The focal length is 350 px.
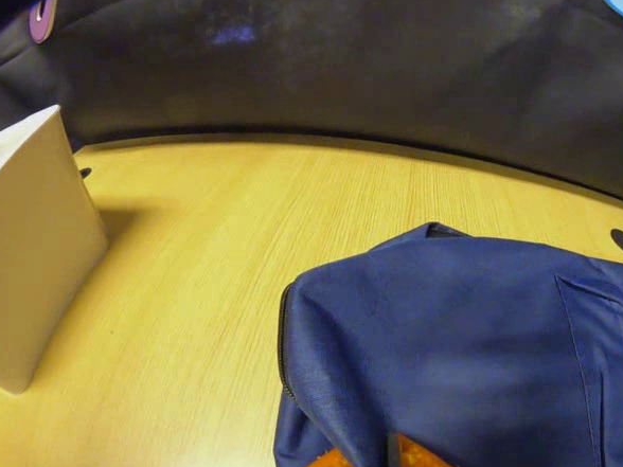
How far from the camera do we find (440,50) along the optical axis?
309 millimetres

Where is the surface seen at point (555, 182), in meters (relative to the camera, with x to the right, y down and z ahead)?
(0.360, -0.110, 0.421)

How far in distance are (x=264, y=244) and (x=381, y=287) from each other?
0.154 m

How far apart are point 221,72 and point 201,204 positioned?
7.48 inches

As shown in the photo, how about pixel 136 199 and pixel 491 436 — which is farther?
pixel 136 199

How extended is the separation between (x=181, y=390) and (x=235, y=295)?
98mm

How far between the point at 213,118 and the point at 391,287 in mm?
376

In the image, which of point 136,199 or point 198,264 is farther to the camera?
point 136,199

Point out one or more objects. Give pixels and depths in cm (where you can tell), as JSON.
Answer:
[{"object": "blue schoolbag", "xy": [519, 377], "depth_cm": 15.2}, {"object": "white bookshelf", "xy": [5, 249]}, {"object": "yellow table", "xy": [180, 335], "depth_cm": 24.6}]

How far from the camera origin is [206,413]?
19.3cm

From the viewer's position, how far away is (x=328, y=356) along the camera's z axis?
0.155m

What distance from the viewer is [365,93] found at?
1.229 feet

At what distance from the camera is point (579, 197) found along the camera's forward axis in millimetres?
398

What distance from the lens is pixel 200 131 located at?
48.9 centimetres

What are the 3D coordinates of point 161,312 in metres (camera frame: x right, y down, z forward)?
(-0.131, 0.069, 0.266)

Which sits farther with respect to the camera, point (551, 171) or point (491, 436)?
point (551, 171)

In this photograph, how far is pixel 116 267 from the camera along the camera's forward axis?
0.317 m

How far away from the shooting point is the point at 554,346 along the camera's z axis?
0.165 m
